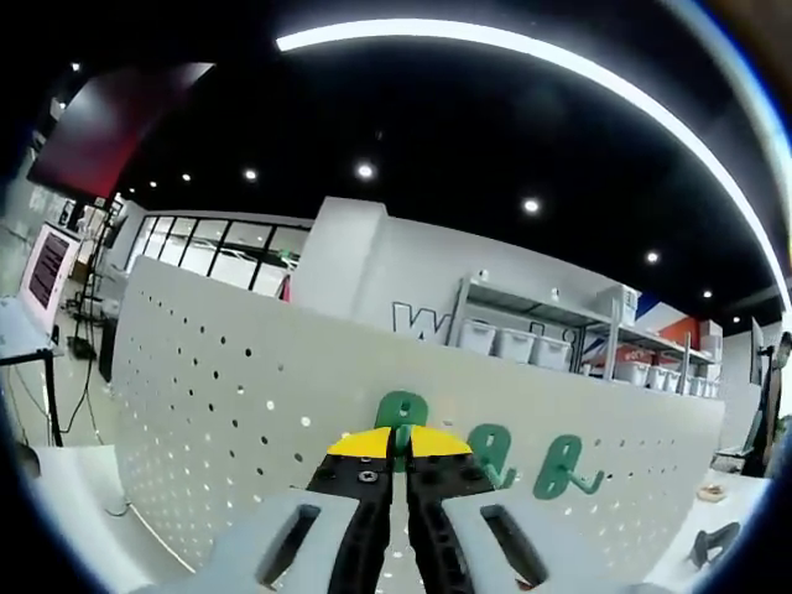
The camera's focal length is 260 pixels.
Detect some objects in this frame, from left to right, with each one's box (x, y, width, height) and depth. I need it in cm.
metal shelving unit: [447, 277, 268, 103], 214.1 cm
white box: [458, 319, 38, 36], 195.9 cm
white storage bin: [494, 329, 42, 35], 190.1 cm
white storage bin: [530, 337, 40, 33], 182.4 cm

